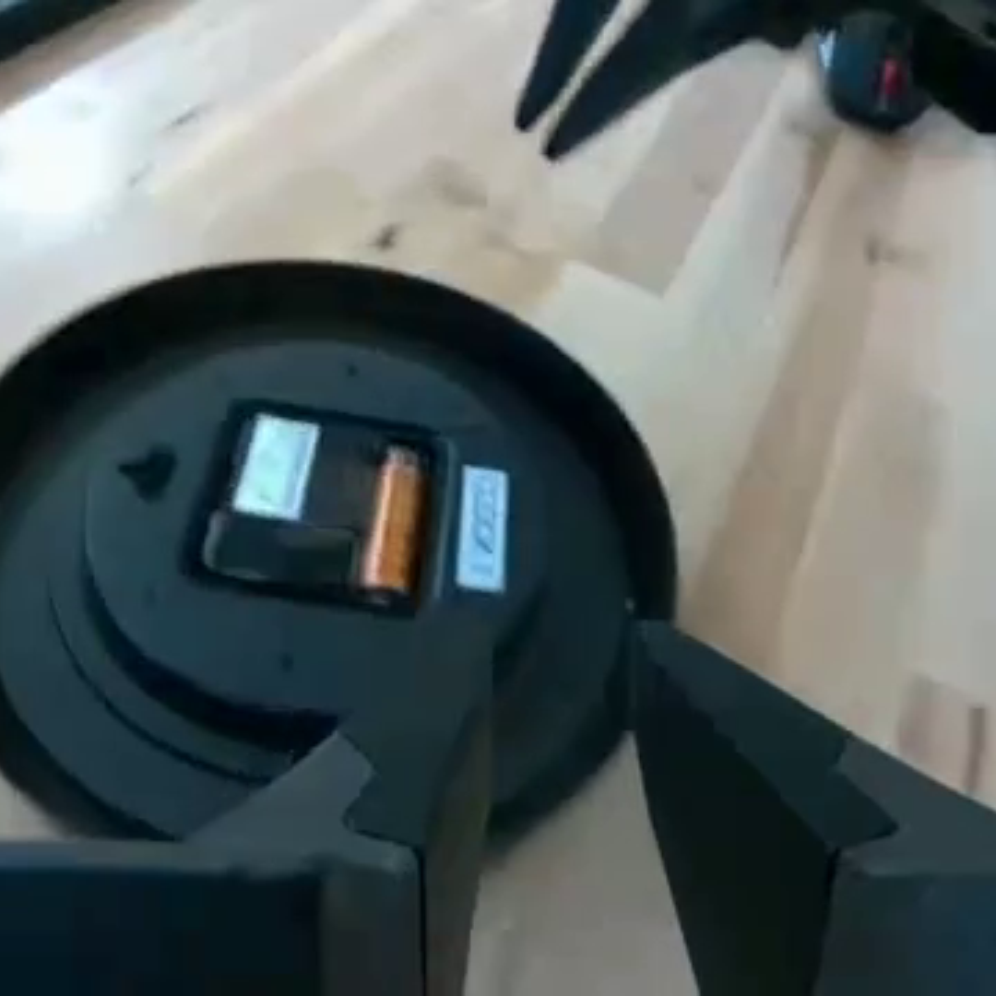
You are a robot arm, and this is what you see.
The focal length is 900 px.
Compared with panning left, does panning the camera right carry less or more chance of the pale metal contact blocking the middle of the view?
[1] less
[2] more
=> [1] less
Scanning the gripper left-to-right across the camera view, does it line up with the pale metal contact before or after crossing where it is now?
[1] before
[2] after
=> [1] before
